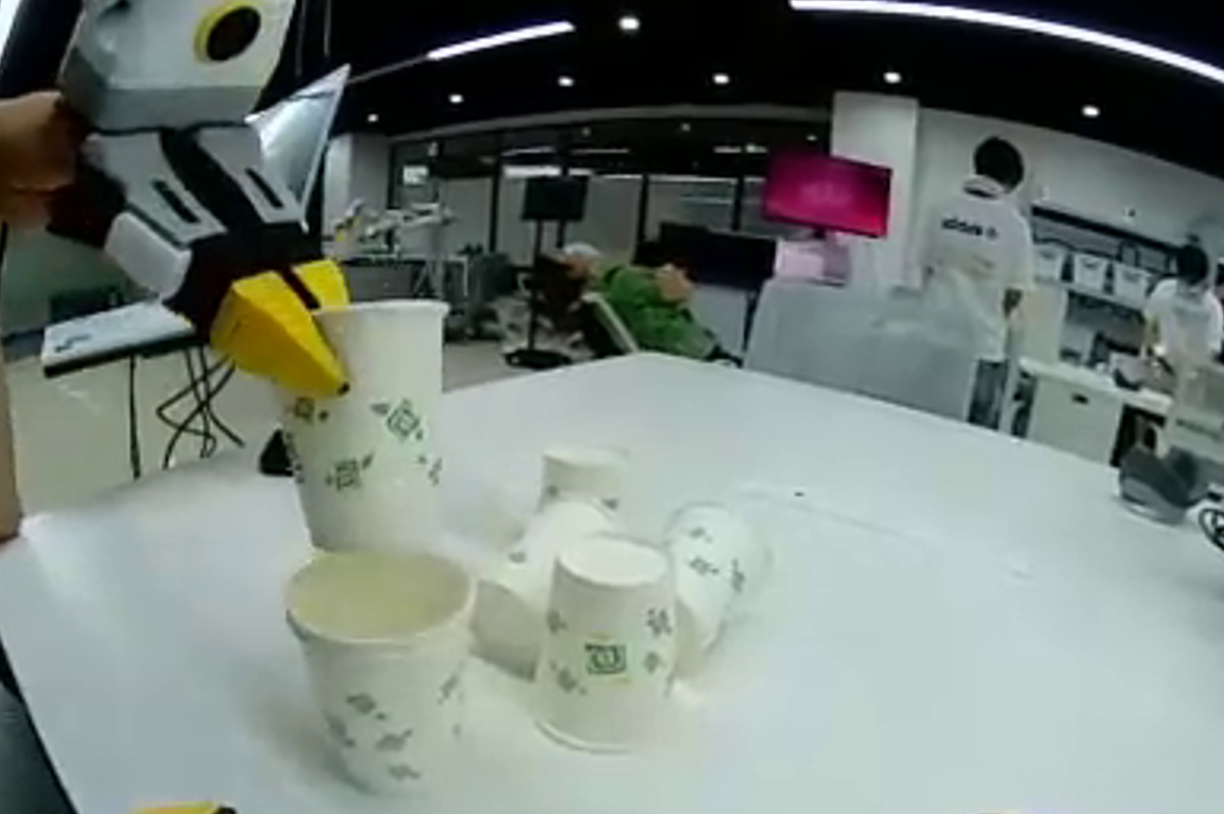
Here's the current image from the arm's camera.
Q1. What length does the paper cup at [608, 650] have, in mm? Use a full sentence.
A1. In the real world, the longest dimension of the paper cup at [608, 650] is about 98 mm.

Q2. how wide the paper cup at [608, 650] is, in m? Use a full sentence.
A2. A grasp on the paper cup at [608, 650] requires a jaw opening of about 0.058 m.

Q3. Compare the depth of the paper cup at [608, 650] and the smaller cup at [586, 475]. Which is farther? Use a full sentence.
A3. Of the paper cup at [608, 650] and the smaller cup at [586, 475], the one farther from the camera is the smaller cup.

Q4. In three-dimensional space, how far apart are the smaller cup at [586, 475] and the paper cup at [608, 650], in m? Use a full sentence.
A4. The distance of the smaller cup at [586, 475] from the paper cup at [608, 650] is about 0.152 m.

